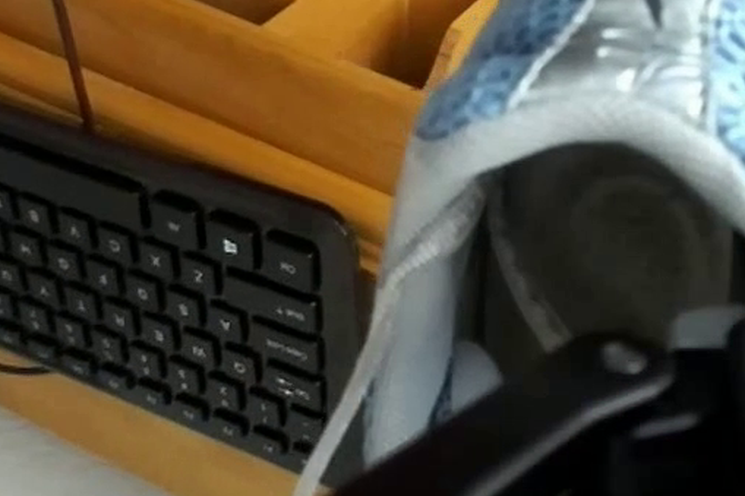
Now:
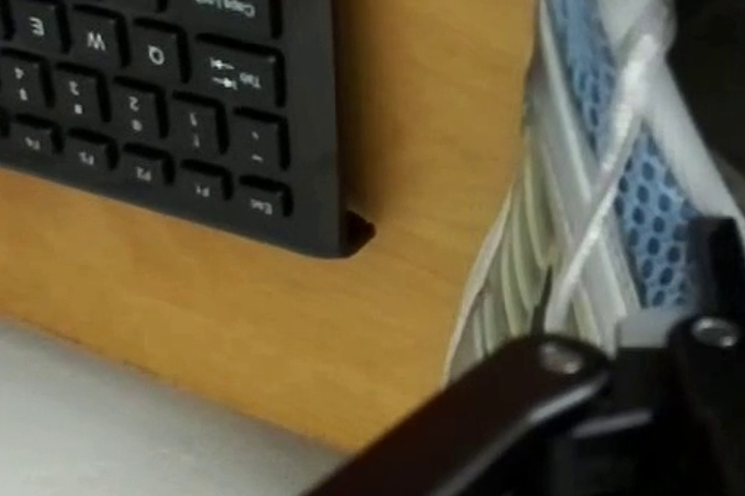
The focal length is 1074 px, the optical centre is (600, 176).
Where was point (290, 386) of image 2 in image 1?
out of view
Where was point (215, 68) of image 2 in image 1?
[279, 382]
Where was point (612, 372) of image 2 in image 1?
on the gripper
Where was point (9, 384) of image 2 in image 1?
out of view
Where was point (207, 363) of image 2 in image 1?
out of view
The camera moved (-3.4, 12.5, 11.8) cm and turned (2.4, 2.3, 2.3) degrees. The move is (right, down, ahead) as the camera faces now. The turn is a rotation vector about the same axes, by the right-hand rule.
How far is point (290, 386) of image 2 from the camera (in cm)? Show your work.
In image 1: out of view, so can't triangulate
Depth ≈ 37.2 cm
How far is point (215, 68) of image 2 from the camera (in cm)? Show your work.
In image 1: (279, 382)
Lens distortion: small
Without the rotation = (279, 382) rotated by (-2.4, -2.3, -2.3) degrees = (238, 446)
Disparity in y = 446 − 68 = 378 px
Pixels from centre = 446 − 176 = 270 px
Depth = (focal length × move down − pixels from centre × move ahead) ÷ disparity = (1074 × 12.5 − 270 × 11.8) ÷ 378 = (13425 − 3186) ÷ 378 = 10239 ÷ 378 = 27.1 cm
